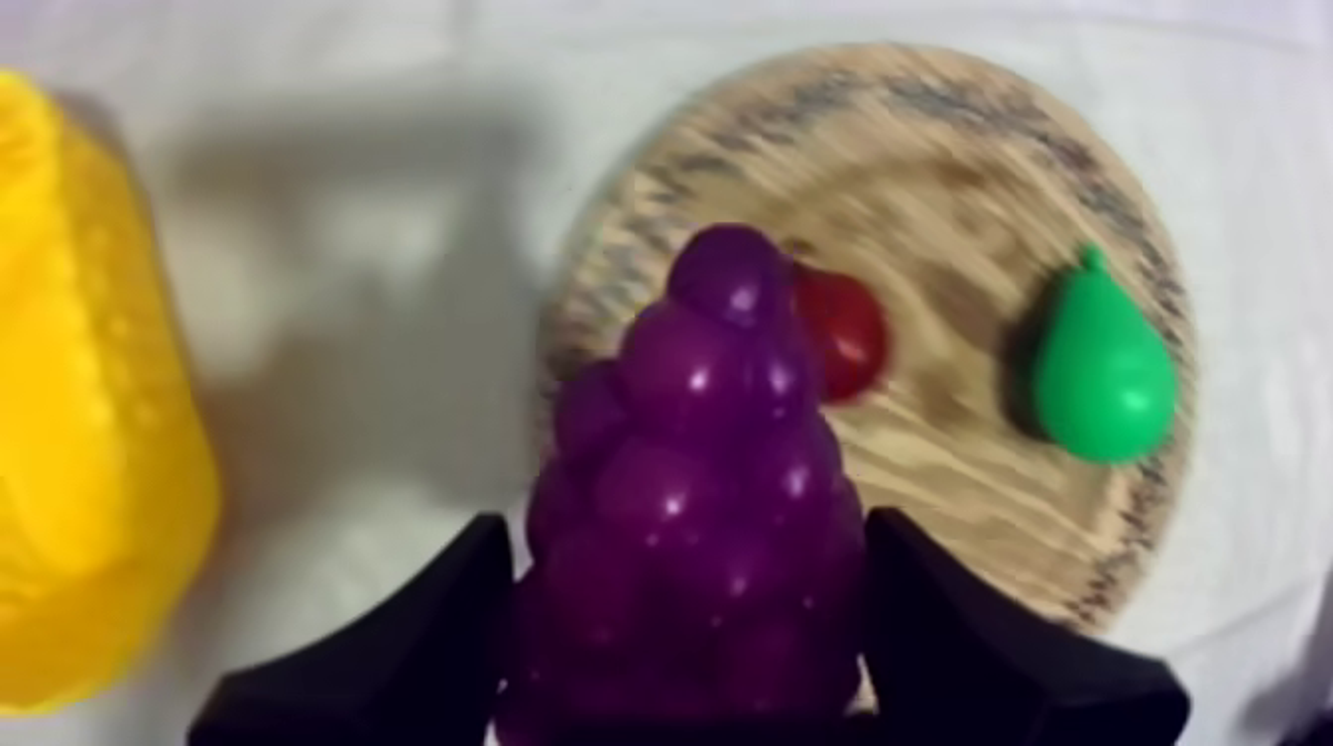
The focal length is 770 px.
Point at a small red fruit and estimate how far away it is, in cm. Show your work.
Position in the image: (848, 334)
Endpoints: (829, 273), (863, 391)
Apparent size = √((863 − 829)² + (391 − 273)²) = 123 px
True size ≈ 4.5 cm
Distance = focal length × true size / apparent size = 770 × 4.5 / 123 = 28.2 cm
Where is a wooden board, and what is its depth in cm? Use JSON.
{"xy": [953, 199], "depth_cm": 31.7}
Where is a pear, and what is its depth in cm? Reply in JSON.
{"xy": [1097, 377], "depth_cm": 27.7}
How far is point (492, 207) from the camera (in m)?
0.299
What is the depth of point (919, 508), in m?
0.333
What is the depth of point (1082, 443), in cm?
28.8
